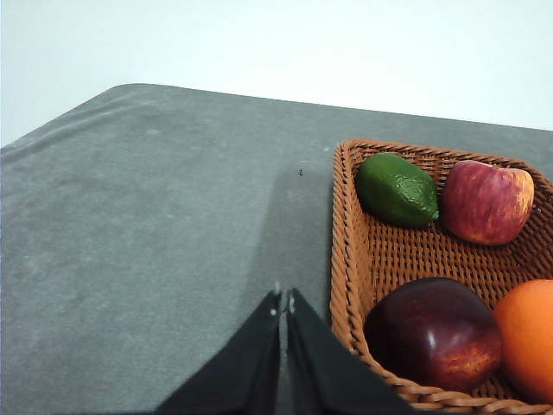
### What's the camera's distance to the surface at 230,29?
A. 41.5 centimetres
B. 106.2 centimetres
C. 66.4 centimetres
C

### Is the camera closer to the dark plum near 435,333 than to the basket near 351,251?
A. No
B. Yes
B

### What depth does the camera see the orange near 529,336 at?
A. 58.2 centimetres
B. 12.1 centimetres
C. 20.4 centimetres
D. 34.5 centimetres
C

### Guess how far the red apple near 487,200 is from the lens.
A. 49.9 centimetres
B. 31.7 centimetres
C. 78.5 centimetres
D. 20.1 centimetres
B

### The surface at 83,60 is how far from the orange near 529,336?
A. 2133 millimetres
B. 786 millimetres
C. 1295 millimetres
B

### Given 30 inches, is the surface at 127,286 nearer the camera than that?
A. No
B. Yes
B

